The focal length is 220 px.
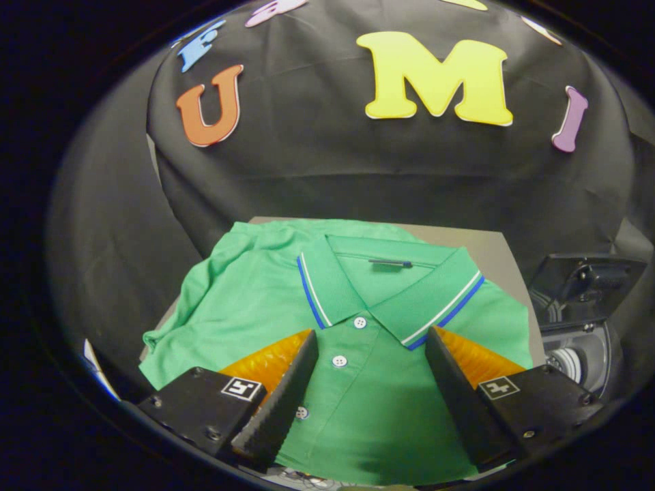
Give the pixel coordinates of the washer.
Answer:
(580, 335)

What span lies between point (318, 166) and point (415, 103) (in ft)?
1.010

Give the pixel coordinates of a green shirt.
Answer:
[355, 326]

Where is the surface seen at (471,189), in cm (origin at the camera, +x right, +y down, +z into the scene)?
(38.1, -18.1, 48.3)

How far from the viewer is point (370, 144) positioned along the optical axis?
475 millimetres

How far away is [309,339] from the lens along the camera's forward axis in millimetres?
128

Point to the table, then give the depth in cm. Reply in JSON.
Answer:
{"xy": [489, 248], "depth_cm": 18.5}

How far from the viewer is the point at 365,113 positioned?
1.383 ft

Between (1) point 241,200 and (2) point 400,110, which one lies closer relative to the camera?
(2) point 400,110

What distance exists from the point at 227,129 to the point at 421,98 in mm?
534

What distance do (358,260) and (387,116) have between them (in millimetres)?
431

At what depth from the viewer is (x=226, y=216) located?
0.745 m

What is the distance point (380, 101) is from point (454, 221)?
442 millimetres

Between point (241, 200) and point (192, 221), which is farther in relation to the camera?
point (192, 221)

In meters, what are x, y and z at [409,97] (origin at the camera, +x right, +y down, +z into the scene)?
(0.159, -0.391, 0.363)

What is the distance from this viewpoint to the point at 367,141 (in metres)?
0.472

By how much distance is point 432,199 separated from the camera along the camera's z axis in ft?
1.769

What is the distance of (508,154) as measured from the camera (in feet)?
1.230

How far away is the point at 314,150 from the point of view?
20.42 inches

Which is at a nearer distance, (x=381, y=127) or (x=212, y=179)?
(x=381, y=127)
